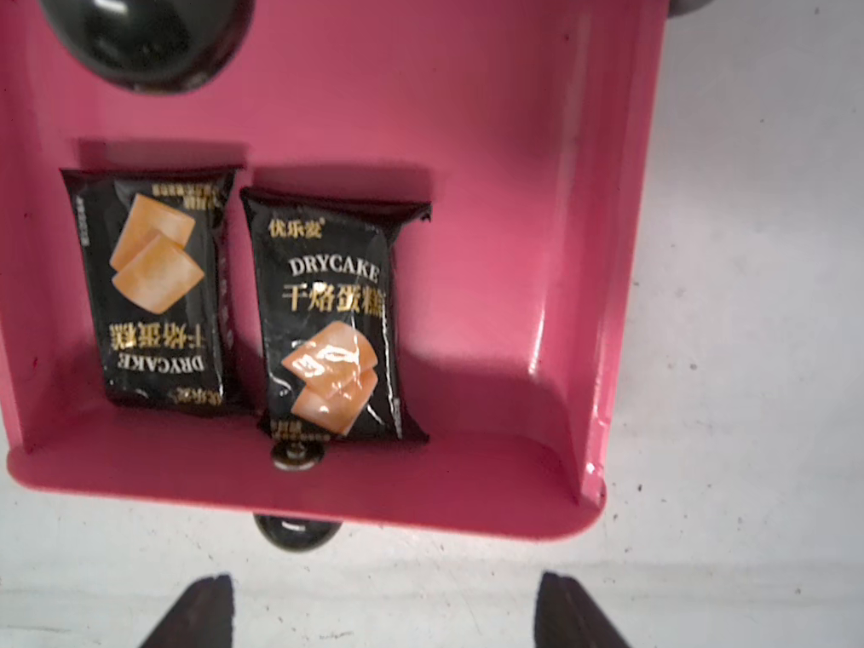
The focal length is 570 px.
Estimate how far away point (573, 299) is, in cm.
17.3
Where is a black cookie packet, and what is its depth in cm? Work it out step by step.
Pixel: (146, 216)
Endpoints: (148, 173), (156, 407)
Apparent span = √((156 − 148)² + (407 − 173)²) = 234 px
True span ≈ 6.9 cm
Depth = focal length × true span / apparent span = 570 × 6.9 / 234 = 16.8 cm
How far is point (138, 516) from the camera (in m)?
0.216
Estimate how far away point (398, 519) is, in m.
0.155
